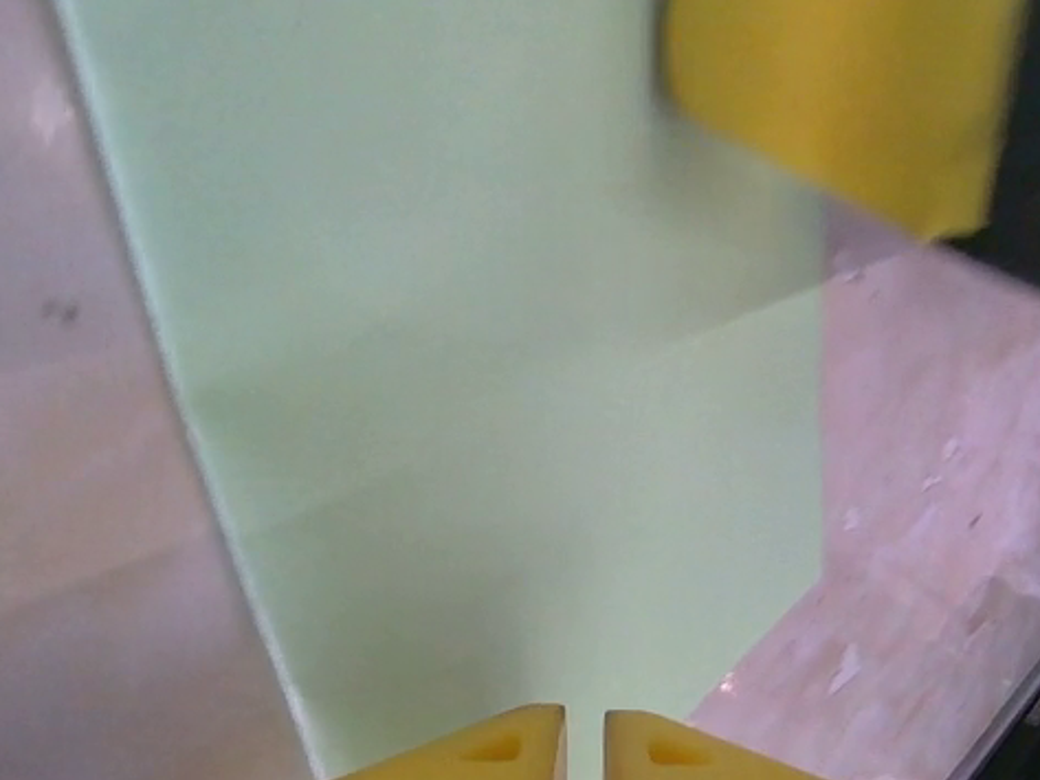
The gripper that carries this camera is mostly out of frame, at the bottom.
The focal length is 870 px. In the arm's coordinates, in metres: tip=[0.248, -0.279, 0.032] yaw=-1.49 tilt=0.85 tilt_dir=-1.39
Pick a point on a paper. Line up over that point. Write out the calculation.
Paper: at (489, 317)
Going straight down, the gripper lands at: (482, 685)
Error right in the picture ≈ 0.003 m
Error up in the picture ≈ 0.045 m
Picture right, in the arm's axes = (cos(yaw), sin(yaw)) = (cos(-1.49), sin(-1.49)) = (0.081, -0.997)
Picture up, in the arm's axes = (-sin(yaw), cos(yaw)) = (0.997, 0.081)
Move = error right · picture right + error up · picture up = 0.003 · (0.081, -0.997) + 0.045 · (0.997, 0.081) = (0.045, 0.001) m
Target = tip + move = (0.248, -0.279) + (0.045, 0.001) = (0.293, -0.278) m
Length of the move = √(0.045² + 0.001²) = 0.045 m
Lined up to begin with (within 0.02 m)? 0.045 ≥ 0.02, so no
